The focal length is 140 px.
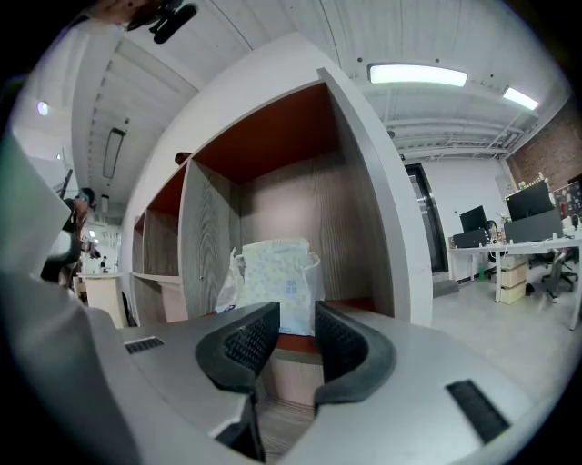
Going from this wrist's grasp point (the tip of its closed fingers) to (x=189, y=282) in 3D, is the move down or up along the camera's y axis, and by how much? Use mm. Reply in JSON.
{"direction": "down", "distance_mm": 23}

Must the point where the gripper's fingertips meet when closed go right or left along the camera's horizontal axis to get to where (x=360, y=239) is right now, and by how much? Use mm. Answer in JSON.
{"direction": "right", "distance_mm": 111}

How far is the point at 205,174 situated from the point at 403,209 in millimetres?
356

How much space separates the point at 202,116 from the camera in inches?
24.08

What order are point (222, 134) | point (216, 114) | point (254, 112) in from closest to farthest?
point (254, 112), point (222, 134), point (216, 114)

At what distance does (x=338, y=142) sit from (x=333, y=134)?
0.070ft

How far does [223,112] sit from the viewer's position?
49.4 cm

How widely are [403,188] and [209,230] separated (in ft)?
1.129

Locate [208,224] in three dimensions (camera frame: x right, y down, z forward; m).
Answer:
(-0.151, -0.014, 0.222)

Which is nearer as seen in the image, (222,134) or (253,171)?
(222,134)

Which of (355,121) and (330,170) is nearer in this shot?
(355,121)

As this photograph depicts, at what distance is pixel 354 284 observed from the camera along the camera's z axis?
19.5cm

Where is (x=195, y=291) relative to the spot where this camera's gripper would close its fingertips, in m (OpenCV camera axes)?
(-0.143, 0.038, 0.067)

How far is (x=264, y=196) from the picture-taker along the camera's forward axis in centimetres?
28.3

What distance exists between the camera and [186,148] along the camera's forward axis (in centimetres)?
58.9

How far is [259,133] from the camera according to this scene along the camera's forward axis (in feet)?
0.611

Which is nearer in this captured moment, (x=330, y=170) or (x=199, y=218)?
(x=199, y=218)

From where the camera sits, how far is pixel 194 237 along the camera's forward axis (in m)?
0.192

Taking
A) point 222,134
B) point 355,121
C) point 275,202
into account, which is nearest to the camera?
point 355,121

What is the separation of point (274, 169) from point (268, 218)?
0.108 m

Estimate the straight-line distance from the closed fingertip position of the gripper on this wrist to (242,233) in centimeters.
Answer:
21.8

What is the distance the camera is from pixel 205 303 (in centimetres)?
18.3

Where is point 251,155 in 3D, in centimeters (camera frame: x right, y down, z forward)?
(-7.8, -14.3, 23.0)

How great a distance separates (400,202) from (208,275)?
34.0 centimetres

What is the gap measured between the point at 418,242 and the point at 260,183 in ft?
1.053

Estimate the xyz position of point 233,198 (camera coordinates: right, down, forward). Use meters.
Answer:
(-0.134, -0.076, 0.288)

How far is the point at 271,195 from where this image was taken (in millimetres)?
276
